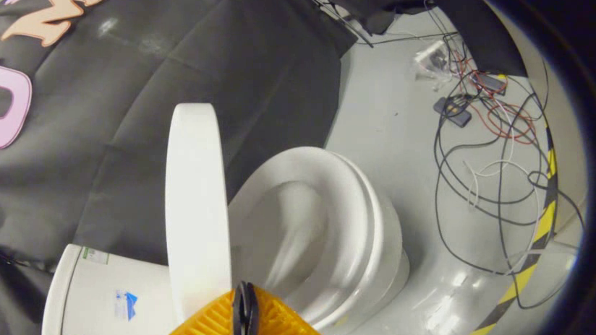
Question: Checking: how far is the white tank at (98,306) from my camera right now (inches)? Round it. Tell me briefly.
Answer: The range from the camera to the white tank at (98,306) is 9in.

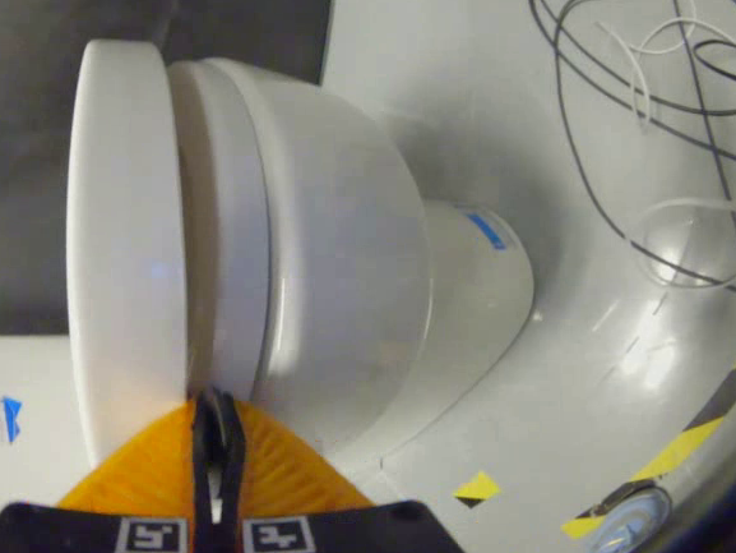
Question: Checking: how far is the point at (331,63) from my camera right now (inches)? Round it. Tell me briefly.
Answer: The range from the camera to the point at (331,63) is 27in.

